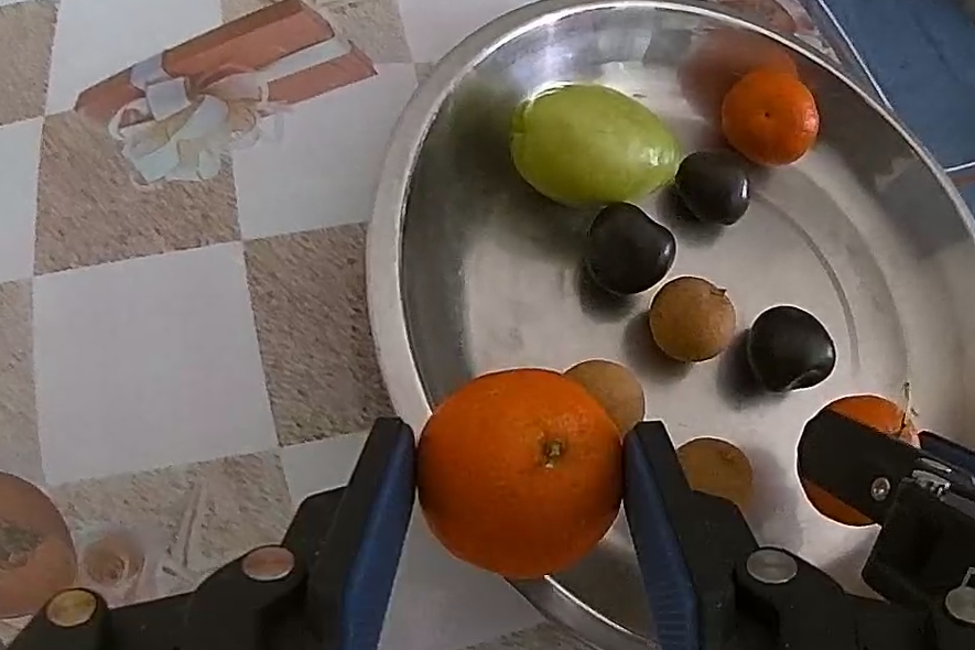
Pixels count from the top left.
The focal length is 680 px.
Side to side, the width of the small tan rough-skinned round fruit located at <693, 320> is about 26 mm.
Going straight from the orange located at <521, 454> to the small tan rough-skinned round fruit located at <693, 320> covers 92 mm.
Seen from the camera, the brown round fruit located at <717, 469> lies at a depth of 167 mm.
